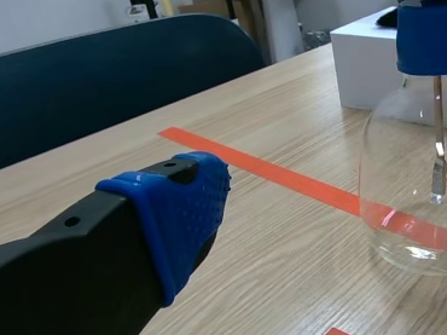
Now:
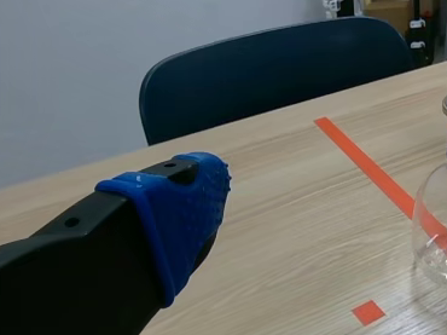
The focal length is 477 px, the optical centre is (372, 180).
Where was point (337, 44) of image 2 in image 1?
[166, 46]
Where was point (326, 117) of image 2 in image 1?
[175, 127]
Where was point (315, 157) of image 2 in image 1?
hidden
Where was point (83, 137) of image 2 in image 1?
out of view
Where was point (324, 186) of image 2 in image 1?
hidden
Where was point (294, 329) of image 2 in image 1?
out of view
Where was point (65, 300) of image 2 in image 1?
on the gripper
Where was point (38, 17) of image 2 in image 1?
out of view
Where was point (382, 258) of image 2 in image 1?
[322, 265]
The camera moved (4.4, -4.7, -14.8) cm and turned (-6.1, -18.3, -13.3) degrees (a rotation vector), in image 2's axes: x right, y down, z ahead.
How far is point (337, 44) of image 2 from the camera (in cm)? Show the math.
In image 1: (166, 46)
Lens distortion: small
Without the rotation = (166, 46) rotated by (6.1, 18.3, 13.3) degrees = (364, -25)
Disparity in y = -25 - 44 = -69 px
Pixels from centre = -25 - 180 = -205 px
Depth = (focal length * move down - pixels from centre * move ahead) / disparity = (477 * (-4.7) - (-205) * (-14.8)) / (-69) = (-2241.9 - 3034) / (-69) = -5275.9 / (-69) = 76.5 cm
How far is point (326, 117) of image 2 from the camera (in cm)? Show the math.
In image 1: (175, 127)
Lens distortion: small
Without the rotation = (175, 127) rotated by (6.1, 18.3, 13.3) degrees = (356, 55)
Disparity in y = 55 - 117 = -62 px
Pixels from centre = 55 - 180 = -125 px
Depth = (focal length * move down - pixels from centre * move ahead) / disparity = (477 * (-4.7) - (-125) * (-14.8)) / (-62) = (-2241.9 - 1850) / (-62) = -4091.9 / (-62) = 66.0 cm
